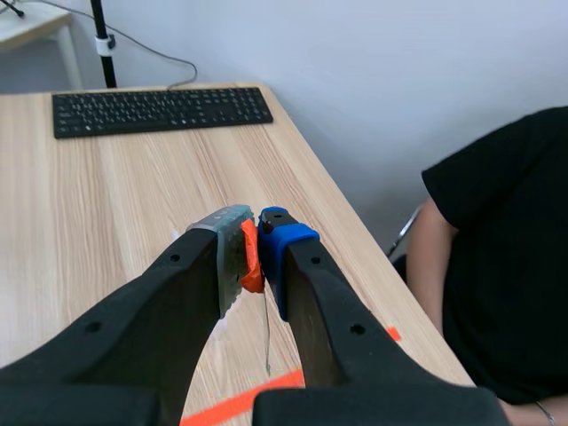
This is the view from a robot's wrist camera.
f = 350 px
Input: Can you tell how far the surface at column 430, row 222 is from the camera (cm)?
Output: 69.6 centimetres
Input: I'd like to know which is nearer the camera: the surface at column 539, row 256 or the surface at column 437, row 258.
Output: The surface at column 539, row 256
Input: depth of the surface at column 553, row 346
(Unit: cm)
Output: 55.5 centimetres
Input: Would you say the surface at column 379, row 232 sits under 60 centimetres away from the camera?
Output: No
